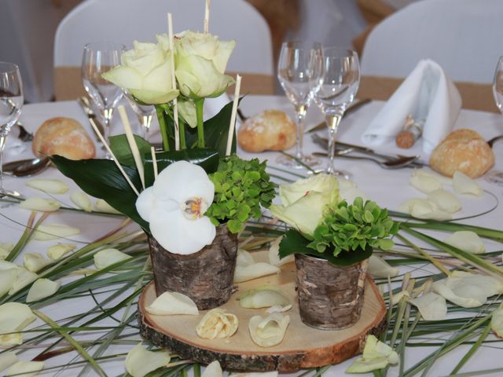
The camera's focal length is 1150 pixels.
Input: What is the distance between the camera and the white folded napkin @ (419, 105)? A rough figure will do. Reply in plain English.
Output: The camera is 2.1 metres from the white folded napkin @ (419, 105).
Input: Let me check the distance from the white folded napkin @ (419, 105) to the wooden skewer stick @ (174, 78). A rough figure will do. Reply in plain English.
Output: About 0.9 metres, straight-line.
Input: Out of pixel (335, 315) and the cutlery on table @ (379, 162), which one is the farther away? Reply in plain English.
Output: The more distant is the cutlery on table @ (379, 162).
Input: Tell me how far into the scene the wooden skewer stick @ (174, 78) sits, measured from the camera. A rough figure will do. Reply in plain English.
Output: Looks like 1.2 metres.
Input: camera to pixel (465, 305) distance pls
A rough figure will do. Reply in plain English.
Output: About 1.4 metres.
